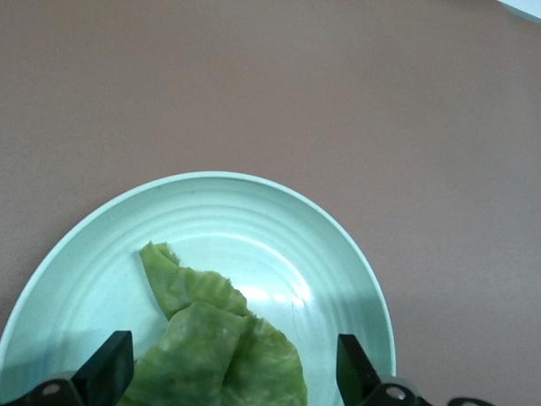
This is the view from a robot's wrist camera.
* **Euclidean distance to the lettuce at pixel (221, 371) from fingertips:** 1 cm.
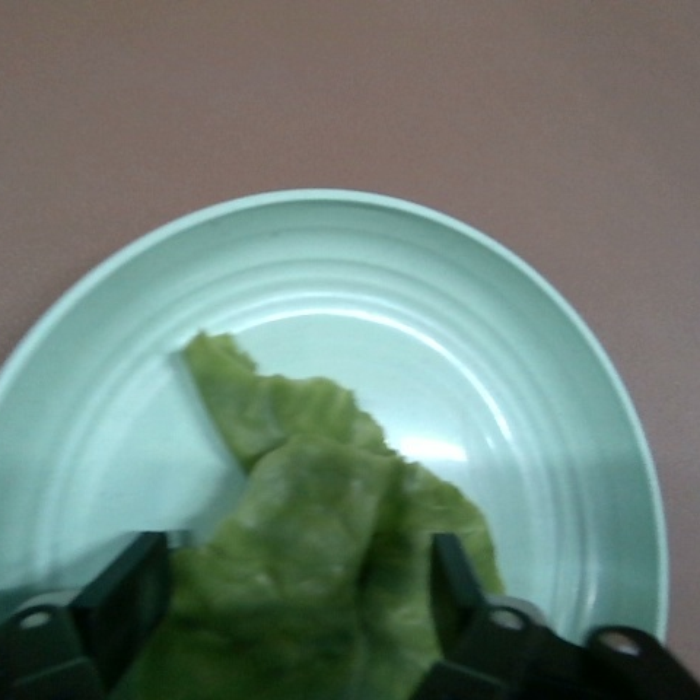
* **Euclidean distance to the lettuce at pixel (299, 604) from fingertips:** 3 cm.
